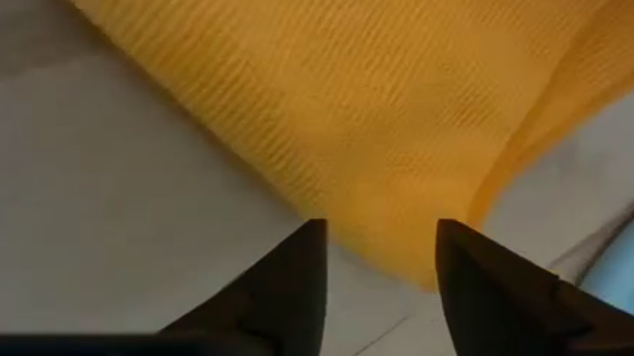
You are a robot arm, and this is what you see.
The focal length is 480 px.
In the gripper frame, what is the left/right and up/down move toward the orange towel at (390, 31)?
right 0.001m / up 0.045m
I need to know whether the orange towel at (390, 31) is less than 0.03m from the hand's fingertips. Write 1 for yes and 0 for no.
0
